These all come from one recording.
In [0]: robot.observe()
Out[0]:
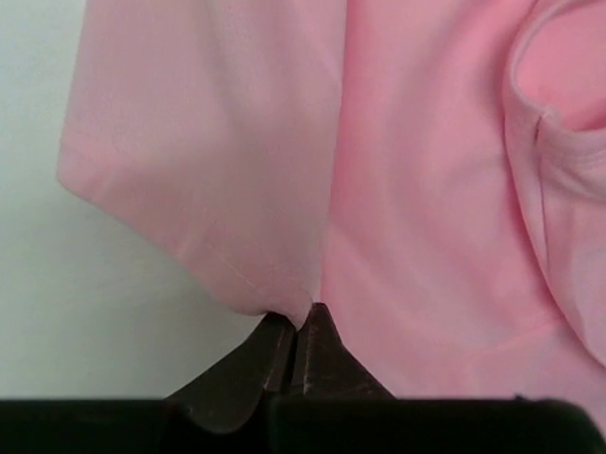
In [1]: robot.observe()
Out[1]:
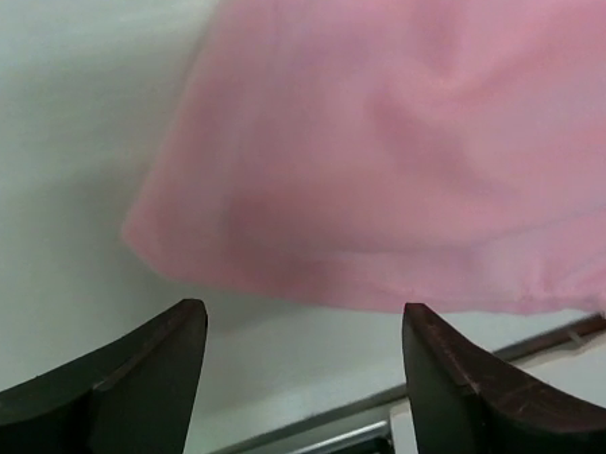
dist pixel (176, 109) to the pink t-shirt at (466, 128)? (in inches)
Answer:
3.9 inches
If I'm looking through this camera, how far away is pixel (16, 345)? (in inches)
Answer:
7.5 inches
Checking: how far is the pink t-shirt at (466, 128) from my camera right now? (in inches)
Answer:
7.3 inches
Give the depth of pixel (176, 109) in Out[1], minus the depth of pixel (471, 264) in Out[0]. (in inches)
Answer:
-2.0 inches
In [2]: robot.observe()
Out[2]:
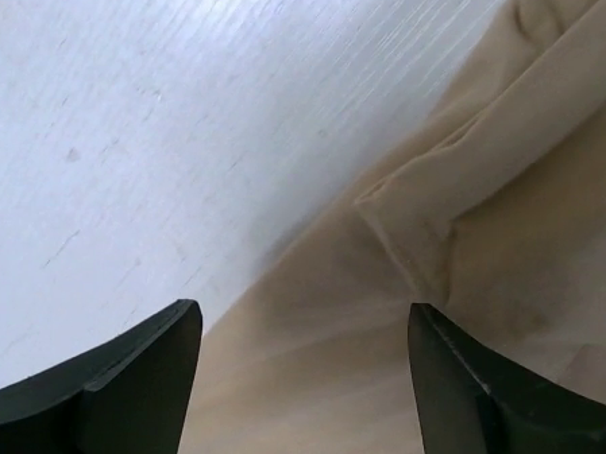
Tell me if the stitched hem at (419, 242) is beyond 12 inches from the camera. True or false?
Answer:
false
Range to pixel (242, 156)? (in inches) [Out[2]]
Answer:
6.6 inches
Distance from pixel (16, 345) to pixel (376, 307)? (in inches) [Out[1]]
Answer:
5.4 inches
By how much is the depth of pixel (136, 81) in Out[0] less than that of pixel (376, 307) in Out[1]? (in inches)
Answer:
1.6 inches
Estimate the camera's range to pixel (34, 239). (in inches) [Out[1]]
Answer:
6.8 inches
